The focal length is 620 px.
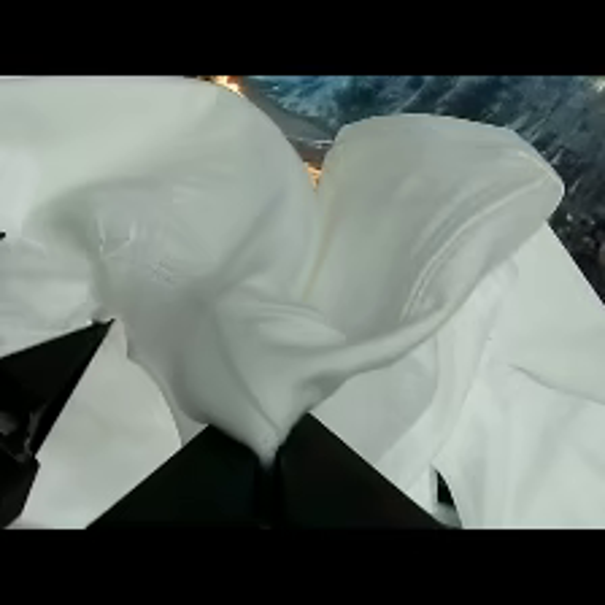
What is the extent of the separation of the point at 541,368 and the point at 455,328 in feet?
0.201

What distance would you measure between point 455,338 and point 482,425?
0.203ft

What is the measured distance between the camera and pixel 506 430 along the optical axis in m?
0.385

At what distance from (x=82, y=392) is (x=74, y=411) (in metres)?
0.017

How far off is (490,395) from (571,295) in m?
0.075

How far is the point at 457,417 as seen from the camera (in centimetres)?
37.7

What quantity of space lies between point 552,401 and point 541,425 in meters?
0.017

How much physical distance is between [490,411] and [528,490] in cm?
5.9

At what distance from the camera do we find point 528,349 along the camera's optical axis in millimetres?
372

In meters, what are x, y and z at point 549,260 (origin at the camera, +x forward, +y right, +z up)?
(0.354, 0.164, 0.043)

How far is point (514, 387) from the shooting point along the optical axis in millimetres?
379

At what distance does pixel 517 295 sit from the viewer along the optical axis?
1.188 ft

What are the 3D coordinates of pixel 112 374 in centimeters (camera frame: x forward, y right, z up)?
(41.7, -10.1, -2.6)

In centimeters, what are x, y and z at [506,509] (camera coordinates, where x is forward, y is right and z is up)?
(39.9, 15.7, -11.2)

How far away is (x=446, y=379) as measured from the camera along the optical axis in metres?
0.370

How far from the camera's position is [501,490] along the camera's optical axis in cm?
39.6

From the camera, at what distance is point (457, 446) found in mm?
392

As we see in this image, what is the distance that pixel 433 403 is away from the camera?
371 mm
